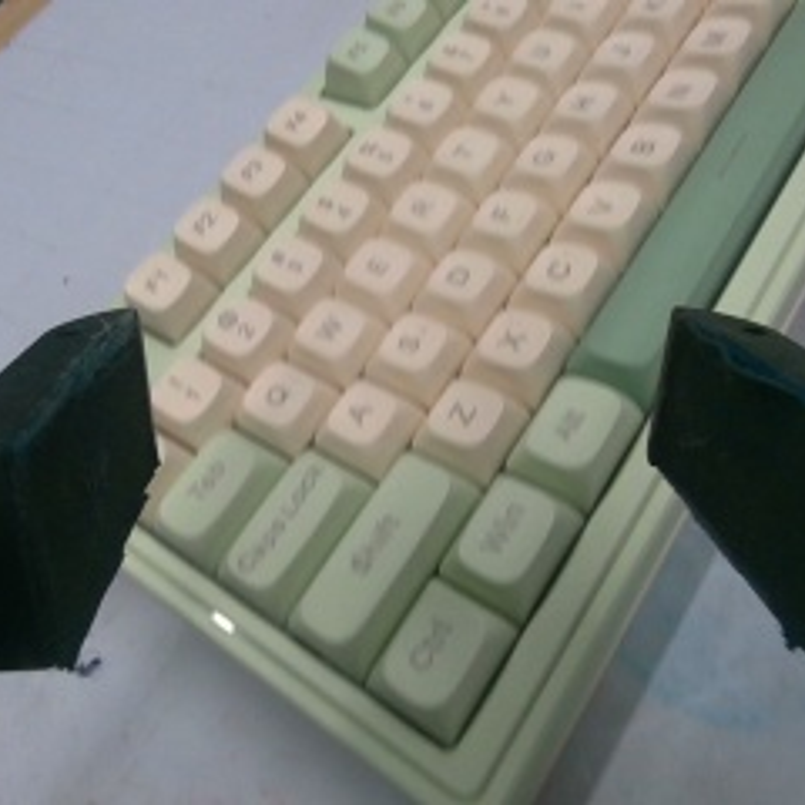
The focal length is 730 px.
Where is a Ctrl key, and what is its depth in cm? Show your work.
Position in the image: (451, 645)
Edges: (408, 716), (477, 604)
Size in pixels = sqrt((477 - 408)**2 + (716 - 604)**2) = 132 px
Actual size ~ 2.1 cm
Distance from the camera = focal length * actual size / size in pixels = 730 * 2.1 / 132 = 11.6 cm
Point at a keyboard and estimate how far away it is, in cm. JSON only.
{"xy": [541, 172], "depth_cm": 16.4}
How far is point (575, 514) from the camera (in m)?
0.13
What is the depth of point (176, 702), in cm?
16.0
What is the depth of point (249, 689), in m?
0.16
